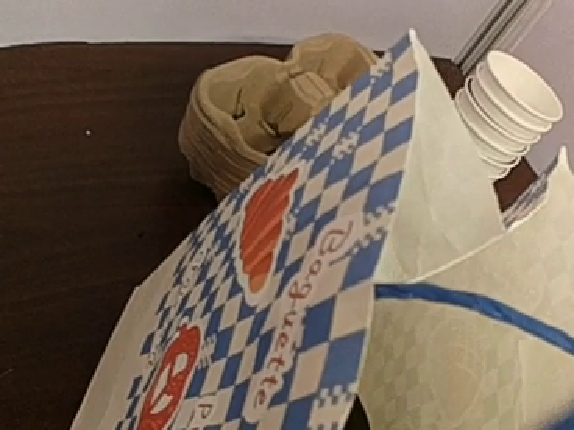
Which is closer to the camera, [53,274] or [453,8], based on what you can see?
[53,274]

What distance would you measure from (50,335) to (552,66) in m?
0.776

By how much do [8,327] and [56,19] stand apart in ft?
1.102

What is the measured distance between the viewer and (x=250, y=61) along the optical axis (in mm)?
427

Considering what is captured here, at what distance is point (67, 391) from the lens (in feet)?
1.053

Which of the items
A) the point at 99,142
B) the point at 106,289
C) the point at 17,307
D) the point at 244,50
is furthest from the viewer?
the point at 244,50

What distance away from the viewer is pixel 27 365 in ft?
1.050

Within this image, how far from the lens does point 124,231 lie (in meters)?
0.412

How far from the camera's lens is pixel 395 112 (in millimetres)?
150

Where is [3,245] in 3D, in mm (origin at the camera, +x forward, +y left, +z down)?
(364, 218, 22)

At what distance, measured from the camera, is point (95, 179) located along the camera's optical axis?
1.415 ft

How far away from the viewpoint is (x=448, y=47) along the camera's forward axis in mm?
821

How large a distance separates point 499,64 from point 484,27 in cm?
42.2

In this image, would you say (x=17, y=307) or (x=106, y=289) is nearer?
(x=17, y=307)

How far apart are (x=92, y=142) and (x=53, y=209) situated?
0.082 m

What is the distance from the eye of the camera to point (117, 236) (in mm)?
408

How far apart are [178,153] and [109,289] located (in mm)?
157

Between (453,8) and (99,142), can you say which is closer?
(99,142)

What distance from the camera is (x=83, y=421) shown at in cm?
29.8

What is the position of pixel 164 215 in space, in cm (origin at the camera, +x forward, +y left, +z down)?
(43.7, 10.4, 0.0)

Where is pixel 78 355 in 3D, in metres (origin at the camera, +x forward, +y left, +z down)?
(0.340, 0.147, 0.097)

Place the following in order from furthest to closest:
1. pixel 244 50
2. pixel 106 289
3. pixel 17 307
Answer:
pixel 244 50 > pixel 106 289 > pixel 17 307

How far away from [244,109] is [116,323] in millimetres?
206
